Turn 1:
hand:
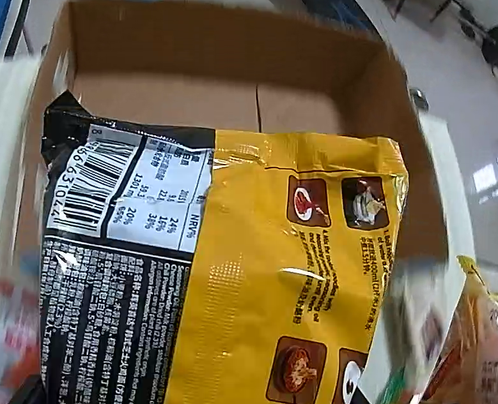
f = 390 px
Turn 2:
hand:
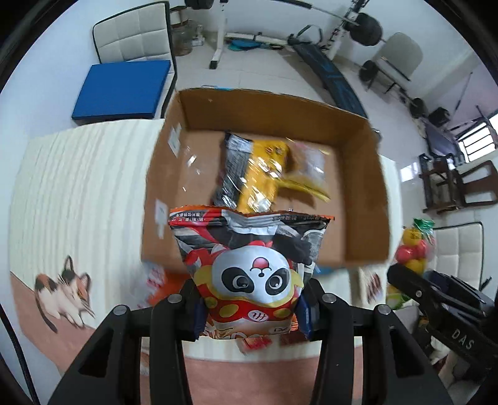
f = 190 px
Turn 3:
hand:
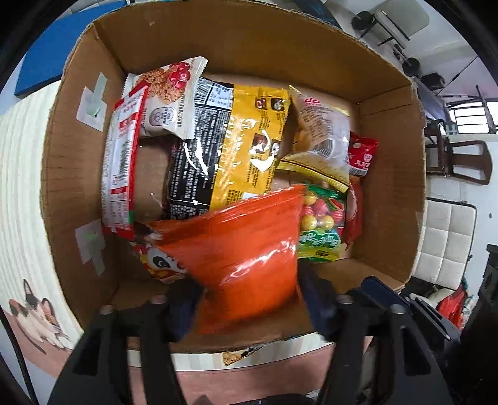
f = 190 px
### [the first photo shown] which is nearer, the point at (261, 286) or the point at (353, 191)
the point at (261, 286)

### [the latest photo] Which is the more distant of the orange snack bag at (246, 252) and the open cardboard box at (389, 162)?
the open cardboard box

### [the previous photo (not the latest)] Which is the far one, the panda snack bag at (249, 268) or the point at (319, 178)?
the point at (319, 178)

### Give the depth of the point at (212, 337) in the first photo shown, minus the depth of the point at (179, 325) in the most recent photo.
2.1 centimeters

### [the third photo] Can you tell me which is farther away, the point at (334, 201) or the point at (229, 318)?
the point at (334, 201)

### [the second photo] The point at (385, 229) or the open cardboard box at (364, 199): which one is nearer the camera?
the point at (385, 229)

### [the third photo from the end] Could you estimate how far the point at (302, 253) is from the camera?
9.9 centimeters

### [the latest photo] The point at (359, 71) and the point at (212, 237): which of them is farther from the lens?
the point at (359, 71)

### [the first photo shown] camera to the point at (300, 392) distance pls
8.9 centimeters

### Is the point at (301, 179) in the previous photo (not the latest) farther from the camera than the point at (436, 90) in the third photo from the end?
nope

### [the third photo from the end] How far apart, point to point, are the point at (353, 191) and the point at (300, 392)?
5.8 centimeters

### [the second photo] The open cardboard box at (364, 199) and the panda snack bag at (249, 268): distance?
30.3 centimeters

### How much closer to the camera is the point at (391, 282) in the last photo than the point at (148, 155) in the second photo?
14.8 centimeters

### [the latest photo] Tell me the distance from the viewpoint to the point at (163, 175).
18.2 centimeters

